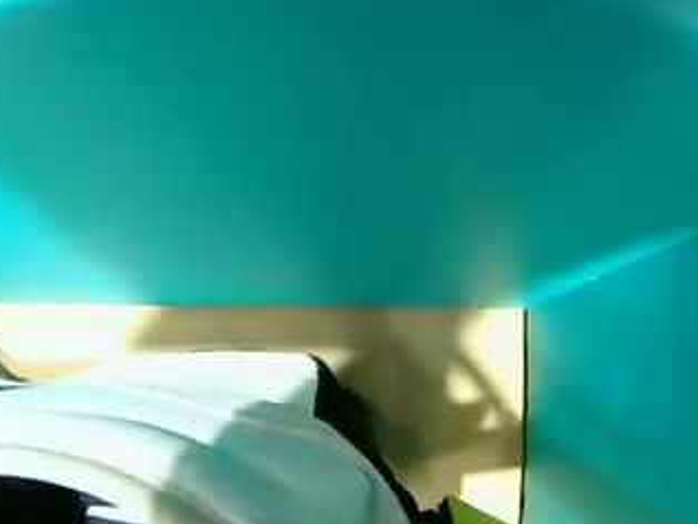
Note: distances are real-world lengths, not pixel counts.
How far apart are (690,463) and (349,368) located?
0.107 meters

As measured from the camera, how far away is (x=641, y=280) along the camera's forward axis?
0.295 feet

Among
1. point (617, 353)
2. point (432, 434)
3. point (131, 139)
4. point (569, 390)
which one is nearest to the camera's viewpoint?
point (131, 139)

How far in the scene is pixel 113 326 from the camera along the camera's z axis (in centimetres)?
15.0

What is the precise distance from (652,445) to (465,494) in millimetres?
82

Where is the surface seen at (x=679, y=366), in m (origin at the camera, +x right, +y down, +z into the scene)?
(0.066, 0.019, 0.075)

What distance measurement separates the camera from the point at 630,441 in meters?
0.088

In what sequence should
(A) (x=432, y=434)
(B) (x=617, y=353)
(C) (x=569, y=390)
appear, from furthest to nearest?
(A) (x=432, y=434)
(C) (x=569, y=390)
(B) (x=617, y=353)

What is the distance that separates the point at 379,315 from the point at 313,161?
96mm

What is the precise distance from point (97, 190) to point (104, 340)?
0.098m

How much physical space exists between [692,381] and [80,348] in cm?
18.3

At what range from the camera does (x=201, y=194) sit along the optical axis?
0.075 metres

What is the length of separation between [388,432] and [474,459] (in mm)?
32

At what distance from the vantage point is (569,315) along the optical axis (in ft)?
0.408

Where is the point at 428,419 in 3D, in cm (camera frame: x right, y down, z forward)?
(2.6, 5.3, 14.9)

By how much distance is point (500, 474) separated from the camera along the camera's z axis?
0.146 metres

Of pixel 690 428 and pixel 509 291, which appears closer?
pixel 690 428

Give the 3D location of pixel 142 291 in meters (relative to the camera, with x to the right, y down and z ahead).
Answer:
(-0.065, 0.007, 0.136)

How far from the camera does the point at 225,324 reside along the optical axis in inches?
5.96

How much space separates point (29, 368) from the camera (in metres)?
0.147

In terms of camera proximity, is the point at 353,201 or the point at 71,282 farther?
the point at 71,282

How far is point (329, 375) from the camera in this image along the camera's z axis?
14.5 cm

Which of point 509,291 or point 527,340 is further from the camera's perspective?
point 527,340
